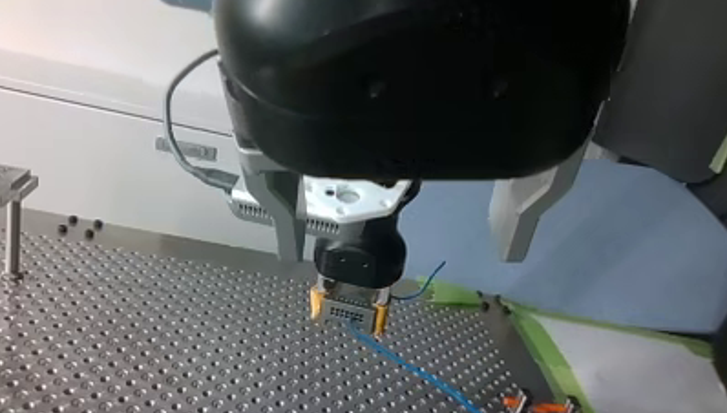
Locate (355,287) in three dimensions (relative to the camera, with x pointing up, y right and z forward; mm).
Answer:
(-67, -7, 454)

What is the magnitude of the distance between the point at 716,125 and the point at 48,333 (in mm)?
1188

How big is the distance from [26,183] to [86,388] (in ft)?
0.63

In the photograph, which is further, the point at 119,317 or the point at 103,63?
the point at 103,63

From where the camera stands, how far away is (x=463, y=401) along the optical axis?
51.4cm

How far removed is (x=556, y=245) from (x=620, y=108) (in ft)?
1.61

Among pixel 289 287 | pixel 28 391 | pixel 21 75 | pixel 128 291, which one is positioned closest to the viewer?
pixel 28 391

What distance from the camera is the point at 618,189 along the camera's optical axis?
1120 mm

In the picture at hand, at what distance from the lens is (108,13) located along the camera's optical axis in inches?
43.63

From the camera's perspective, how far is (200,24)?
3.715 feet

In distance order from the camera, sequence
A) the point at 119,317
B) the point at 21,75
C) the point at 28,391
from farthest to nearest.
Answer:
the point at 21,75
the point at 119,317
the point at 28,391

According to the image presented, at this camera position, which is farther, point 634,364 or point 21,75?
point 21,75

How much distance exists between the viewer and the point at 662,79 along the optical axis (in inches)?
45.63

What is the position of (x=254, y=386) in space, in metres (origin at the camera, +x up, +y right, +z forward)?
(-0.156, -0.094, 0.476)

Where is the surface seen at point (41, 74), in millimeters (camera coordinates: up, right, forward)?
(257, -626, 1085)

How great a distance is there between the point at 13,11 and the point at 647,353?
1258mm

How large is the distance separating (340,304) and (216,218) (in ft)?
2.62

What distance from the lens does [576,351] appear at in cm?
68.7

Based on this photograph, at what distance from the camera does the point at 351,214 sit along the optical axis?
31.4 cm

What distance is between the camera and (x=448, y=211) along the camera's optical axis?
0.87 meters

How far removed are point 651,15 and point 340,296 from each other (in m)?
1.03

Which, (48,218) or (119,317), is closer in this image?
(119,317)

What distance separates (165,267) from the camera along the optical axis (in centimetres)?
62.6
